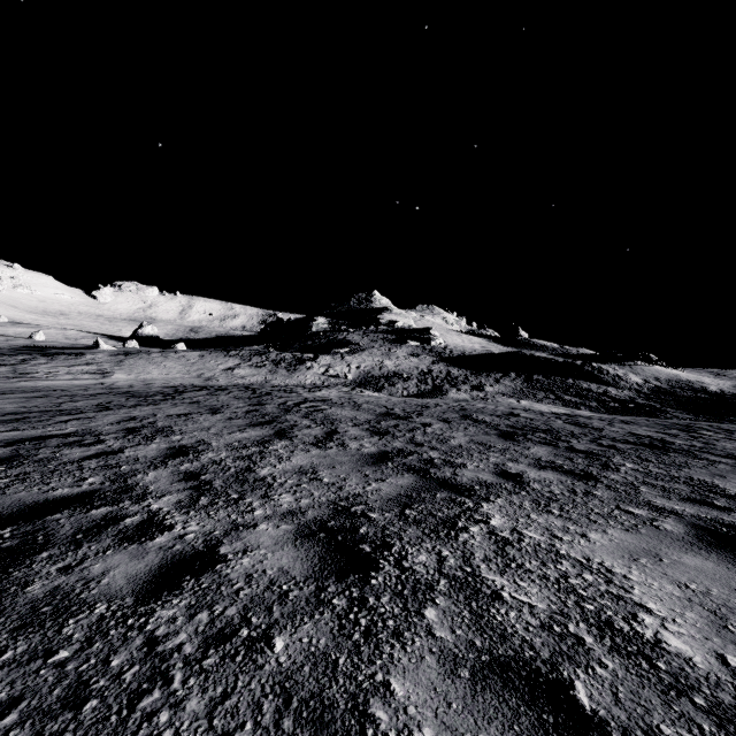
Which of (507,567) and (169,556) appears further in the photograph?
(169,556)

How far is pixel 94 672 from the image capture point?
1.45m

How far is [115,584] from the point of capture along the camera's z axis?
83.5 inches

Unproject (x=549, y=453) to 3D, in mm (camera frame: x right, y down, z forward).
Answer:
(3334, 1577, 6773)

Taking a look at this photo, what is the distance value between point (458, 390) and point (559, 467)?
20652mm

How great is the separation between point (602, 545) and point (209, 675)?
9.11 ft

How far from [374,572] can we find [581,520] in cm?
226

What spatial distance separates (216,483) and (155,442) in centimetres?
295

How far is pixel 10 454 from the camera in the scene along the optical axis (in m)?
5.18

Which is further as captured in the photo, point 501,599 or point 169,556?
point 169,556

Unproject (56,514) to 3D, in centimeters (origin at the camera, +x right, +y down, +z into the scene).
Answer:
(-267, 126, 316)

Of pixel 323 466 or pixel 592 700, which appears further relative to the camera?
pixel 323 466

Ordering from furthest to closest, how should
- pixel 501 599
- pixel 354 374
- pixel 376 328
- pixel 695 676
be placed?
1. pixel 376 328
2. pixel 354 374
3. pixel 501 599
4. pixel 695 676

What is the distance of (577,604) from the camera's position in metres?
1.95

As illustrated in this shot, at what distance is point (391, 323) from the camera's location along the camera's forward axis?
66.0 meters

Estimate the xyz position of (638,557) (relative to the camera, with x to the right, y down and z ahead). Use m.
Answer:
(1.94, 1.35, 2.63)

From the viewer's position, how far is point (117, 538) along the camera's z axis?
2.77m

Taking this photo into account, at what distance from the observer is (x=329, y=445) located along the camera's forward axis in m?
6.70

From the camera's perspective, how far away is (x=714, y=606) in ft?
6.61

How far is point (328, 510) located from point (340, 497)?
440 mm

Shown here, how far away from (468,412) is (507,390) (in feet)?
49.5

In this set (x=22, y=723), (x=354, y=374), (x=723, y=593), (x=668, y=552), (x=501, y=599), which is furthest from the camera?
(x=354, y=374)

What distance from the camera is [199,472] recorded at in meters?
4.63
